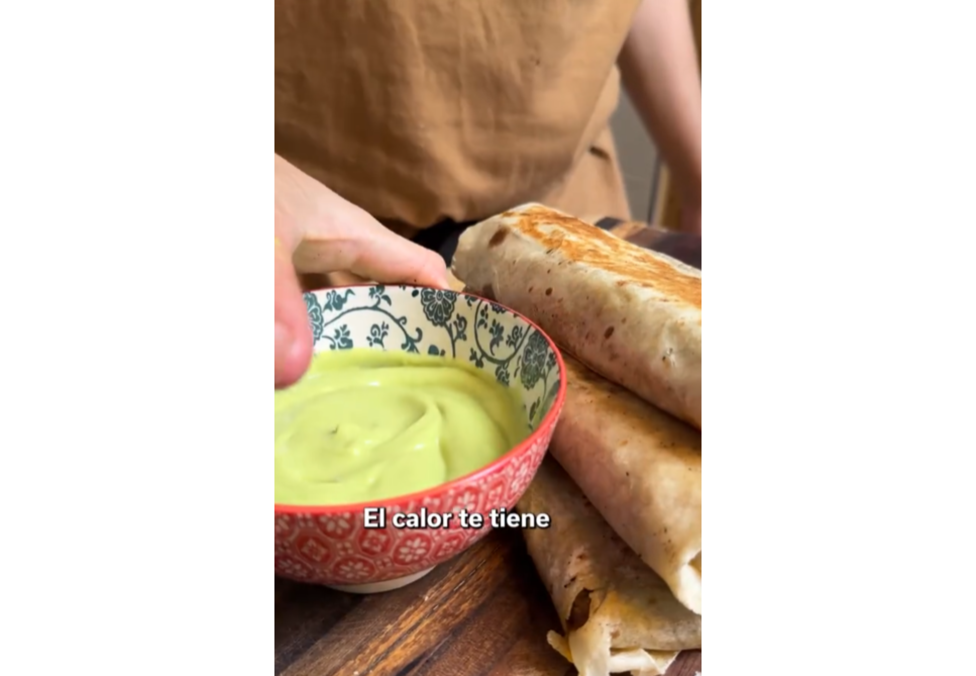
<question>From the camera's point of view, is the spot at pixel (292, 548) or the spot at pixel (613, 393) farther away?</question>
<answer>The spot at pixel (613, 393)</answer>
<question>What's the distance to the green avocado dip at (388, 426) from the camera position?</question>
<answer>0.332m</answer>
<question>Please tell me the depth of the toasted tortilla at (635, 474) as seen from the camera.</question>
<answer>0.318m</answer>
